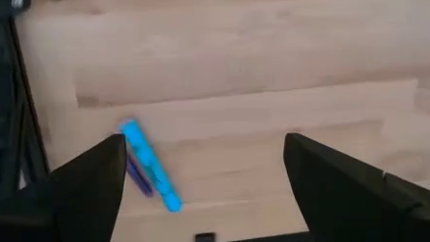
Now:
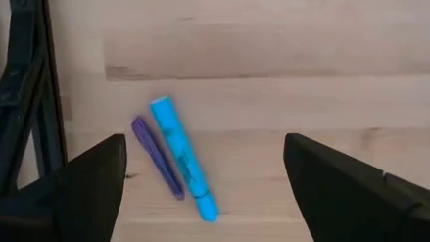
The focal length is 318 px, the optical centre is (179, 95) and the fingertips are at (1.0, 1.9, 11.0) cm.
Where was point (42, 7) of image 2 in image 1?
[17, 55]
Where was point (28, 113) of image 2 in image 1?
[18, 152]
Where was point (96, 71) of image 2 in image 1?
[69, 102]
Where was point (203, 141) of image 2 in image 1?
[165, 150]
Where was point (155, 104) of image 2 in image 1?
[123, 125]
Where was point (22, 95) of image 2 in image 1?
[12, 138]
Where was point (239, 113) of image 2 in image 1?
[193, 125]
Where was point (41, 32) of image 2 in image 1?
[18, 77]
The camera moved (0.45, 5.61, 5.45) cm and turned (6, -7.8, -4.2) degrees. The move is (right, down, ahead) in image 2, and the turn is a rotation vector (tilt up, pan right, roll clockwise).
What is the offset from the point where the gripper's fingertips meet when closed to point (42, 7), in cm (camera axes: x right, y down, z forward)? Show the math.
In image 1: (17, 55)
Lens distortion: small
Corrected for the turn = (17, 55) rotated by (-6, 7.8, 4.2) degrees = (71, 80)
Shift in y = 80 - 7 = 73 px
Pixels from centre = 80 - 95 = -15 px
Depth = (focal length · move down - pixels from centre · move ahead) / shift = (318 · 5.61 - (-15) · 5.45) / 73 = (1783.98 - (-81.75)) / 73 = 1865.73 / 73 = 25.6 cm
Right of the camera = (x - centre x) · depth / focal length = (42 - 179) · 25.6 / 318 = -11.0 cm
Down from the camera = (y - centre y) · depth / focal length = (7 - 95) · 25.6 / 318 = -7.1 cm
From the fingertips = (right, down, depth) - fingertips = (-11.0, -7.1, 25.6) - (1.0, 1.9, 11.0) = (-12.0, -9.0, 14.6) cm
Between the fingers? no
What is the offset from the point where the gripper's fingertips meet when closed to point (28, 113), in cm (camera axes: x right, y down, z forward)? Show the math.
In image 1: (18, 152)
Lens distortion: small
Corrected for the turn = (18, 152) rotated by (-6, 7.8, 4.2) degrees = (62, 173)
Shift in y = 173 - 113 = 60 px
Pixels from centre = 173 - 95 = 78 px
Depth = (focal length · move down - pixels from centre · move ahead) / shift = (318 · 5.61 - 78 · 5.45) / 60 = (1783.98 - 425.1) / 60 = 1358.88 / 60 = 22.6 cm
Right of the camera = (x - centre x) · depth / focal length = (28 - 179) · 22.6 / 318 = -10.7 cm
Down from the camera = (y - centre y) · depth / focal length = (113 - 95) · 22.6 / 318 = 1.3 cm
From the fingertips = (right, down, depth) - fingertips = (-10.7, 1.3, 22.6) - (1.0, 1.9, 11.0) = (-11.7, -0.6, 11.6) cm
Between the fingers? no
